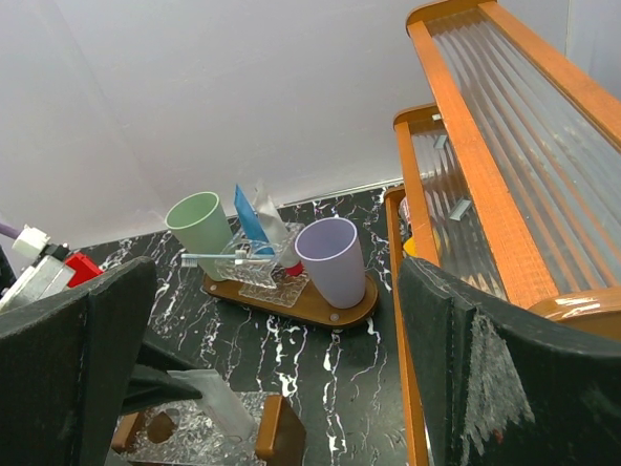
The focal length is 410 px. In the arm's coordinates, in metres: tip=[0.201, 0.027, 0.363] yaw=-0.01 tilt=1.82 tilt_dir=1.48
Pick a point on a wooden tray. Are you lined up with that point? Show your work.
Wooden tray: pixel (311, 309)
Spot straight below the gripper: (331, 375)
Gap right in the image ≈ -0.075 m
Gap up in the image ≈ 0.274 m
Image right, in the arm's axes = (cos(yaw), sin(yaw)) = (cos(-0.01), sin(-0.01)) = (1.000, -0.010)
Image up, in the arm's axes = (-sin(yaw), cos(yaw)) = (0.010, 1.000)
Move = gap right * image right + gap up * image up = -0.075 * (1.000, -0.010) + 0.274 * (0.010, 1.000) = (-0.072, 0.275) m
Goal = tip + move = (0.201, 0.027) + (-0.072, 0.275) = (0.129, 0.302) m
Length of the move = sqrt((-0.072)^2 + 0.275^2) = 0.284 m
Lined up (within 0.02 m)? 0.284 >= 0.02, so no
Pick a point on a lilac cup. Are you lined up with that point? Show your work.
Lilac cup: pixel (326, 246)
Spot straight below the gripper: (331, 375)
Gap right in the image ≈ -0.029 m
Gap up in the image ≈ 0.305 m
Image right, in the arm's axes = (cos(yaw), sin(yaw)) = (cos(-0.01), sin(-0.01)) = (1.000, -0.010)
Image up, in the arm's axes = (-sin(yaw), cos(yaw)) = (0.010, 1.000)
Move = gap right * image right + gap up * image up = -0.029 * (1.000, -0.010) + 0.305 * (0.010, 1.000) = (-0.026, 0.305) m
Goal = tip + move = (0.201, 0.027) + (-0.026, 0.305) = (0.175, 0.332) m
Length of the move = sqrt((-0.026)^2 + 0.305^2) = 0.306 m
Lined up (within 0.02 m)? 0.306 >= 0.02, so no
